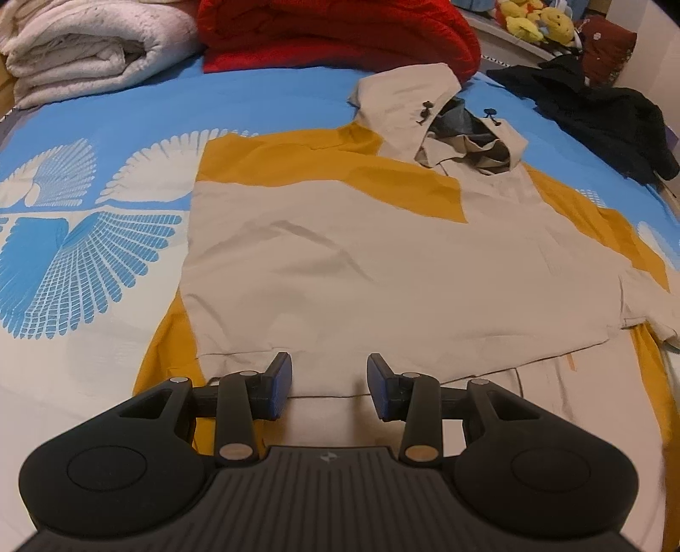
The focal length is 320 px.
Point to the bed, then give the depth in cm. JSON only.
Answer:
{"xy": [276, 106], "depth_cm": 43.2}

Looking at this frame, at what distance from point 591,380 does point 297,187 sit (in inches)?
13.61

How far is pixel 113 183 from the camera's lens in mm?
311

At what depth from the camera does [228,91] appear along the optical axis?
45.2cm

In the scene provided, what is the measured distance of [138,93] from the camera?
445 mm

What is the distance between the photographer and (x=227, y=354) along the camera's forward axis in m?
0.203

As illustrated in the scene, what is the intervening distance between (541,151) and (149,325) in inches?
26.81

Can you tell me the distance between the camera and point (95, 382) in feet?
0.646

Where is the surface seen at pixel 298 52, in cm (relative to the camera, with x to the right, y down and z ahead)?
(-6.6, -45.6, 50.1)

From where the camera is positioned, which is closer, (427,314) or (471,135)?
(427,314)

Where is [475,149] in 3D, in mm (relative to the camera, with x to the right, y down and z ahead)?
(190, -181, 366)

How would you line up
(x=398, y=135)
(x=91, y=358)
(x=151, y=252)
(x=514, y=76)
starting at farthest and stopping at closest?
(x=514, y=76) → (x=398, y=135) → (x=151, y=252) → (x=91, y=358)

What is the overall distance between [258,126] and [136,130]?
0.645 feet

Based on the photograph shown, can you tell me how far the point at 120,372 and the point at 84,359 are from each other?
41 mm

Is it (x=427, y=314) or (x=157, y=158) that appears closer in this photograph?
(x=427, y=314)

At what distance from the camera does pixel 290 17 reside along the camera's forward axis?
0.425m

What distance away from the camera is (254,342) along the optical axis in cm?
21.1

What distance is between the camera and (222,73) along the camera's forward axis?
49.9 centimetres
